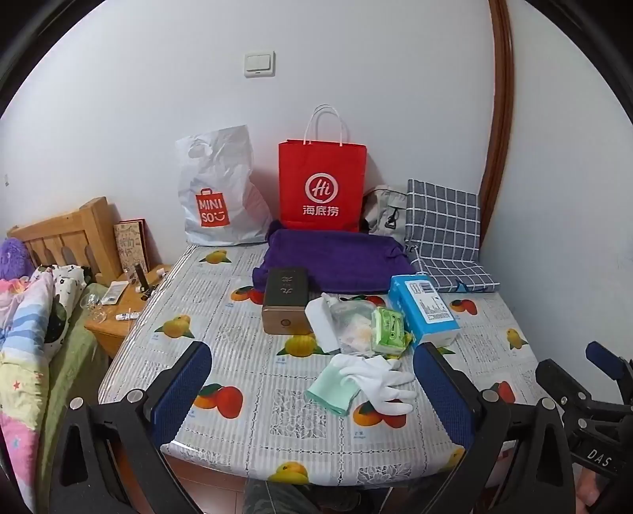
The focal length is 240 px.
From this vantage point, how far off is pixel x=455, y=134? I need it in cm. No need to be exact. 60
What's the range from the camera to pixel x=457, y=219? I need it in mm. 607
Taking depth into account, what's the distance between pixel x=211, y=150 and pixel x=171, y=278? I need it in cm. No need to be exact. 32
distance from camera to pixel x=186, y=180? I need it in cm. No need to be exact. 52
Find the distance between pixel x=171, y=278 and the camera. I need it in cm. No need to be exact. 53
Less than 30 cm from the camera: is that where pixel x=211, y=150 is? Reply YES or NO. NO.
